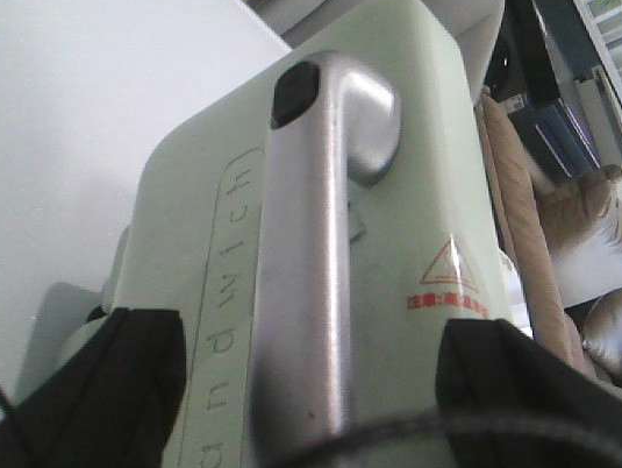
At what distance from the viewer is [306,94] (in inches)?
5.31

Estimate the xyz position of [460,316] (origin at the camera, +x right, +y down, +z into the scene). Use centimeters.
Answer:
(3.4, 1.9, 13.0)

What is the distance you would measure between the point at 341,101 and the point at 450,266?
0.157ft

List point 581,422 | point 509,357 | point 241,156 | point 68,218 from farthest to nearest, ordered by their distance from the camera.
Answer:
point 68,218
point 241,156
point 509,357
point 581,422

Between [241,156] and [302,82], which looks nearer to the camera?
[302,82]

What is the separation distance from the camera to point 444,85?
0.604 feet

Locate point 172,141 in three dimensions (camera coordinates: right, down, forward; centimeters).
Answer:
(-5.9, -4.0, 24.5)

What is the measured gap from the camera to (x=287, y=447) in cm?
9.5

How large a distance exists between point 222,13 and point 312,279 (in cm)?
49.3

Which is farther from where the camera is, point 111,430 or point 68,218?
point 68,218

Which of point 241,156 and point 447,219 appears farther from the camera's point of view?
point 241,156

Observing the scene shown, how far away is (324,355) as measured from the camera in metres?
0.099

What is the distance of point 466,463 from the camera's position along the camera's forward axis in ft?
0.295

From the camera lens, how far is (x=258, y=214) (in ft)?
0.593

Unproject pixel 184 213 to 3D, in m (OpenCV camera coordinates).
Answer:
(-0.047, -0.008, 0.211)

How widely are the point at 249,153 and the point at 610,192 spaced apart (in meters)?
1.743

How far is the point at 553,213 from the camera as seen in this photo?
176.7 centimetres

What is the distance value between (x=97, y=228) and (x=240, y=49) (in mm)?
265

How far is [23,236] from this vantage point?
0.316 m

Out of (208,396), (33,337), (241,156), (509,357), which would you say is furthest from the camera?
(33,337)

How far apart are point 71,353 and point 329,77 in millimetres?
214

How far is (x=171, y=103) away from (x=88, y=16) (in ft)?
0.264

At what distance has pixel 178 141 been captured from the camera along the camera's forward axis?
0.241 m
